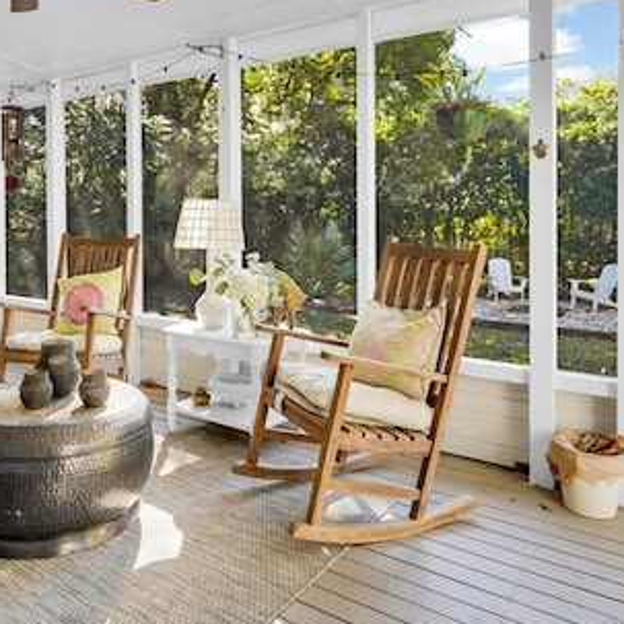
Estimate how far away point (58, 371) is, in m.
2.559
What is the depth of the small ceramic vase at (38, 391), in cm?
242.0
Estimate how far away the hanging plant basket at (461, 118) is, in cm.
343.4
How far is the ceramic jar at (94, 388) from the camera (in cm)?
246.9
